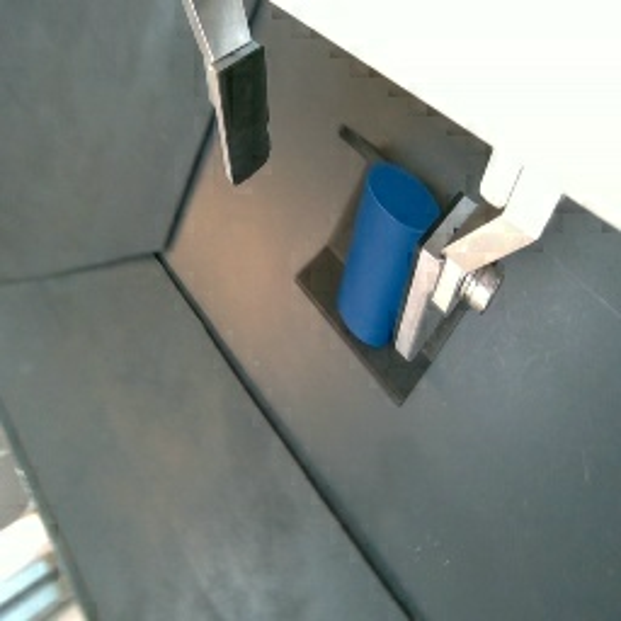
Q1. Judge whether the surface at (321, 100) lies more than 60 centimetres away from the camera. Write 1 for yes and 0 for no.
A1. 0

Q2. Range to the surface at (454, 433)? Round it.
A2. That's 31 centimetres.

Q3. For this image, is the camera closer to the surface at (95, 105) or not, when compared with the surface at (428, 425)? Write 1 for yes and 0 for no.
A3. 0

Q4. please estimate depth for the surface at (129, 517)
Round it.
A4. Roughly 36 centimetres from the viewpoint.

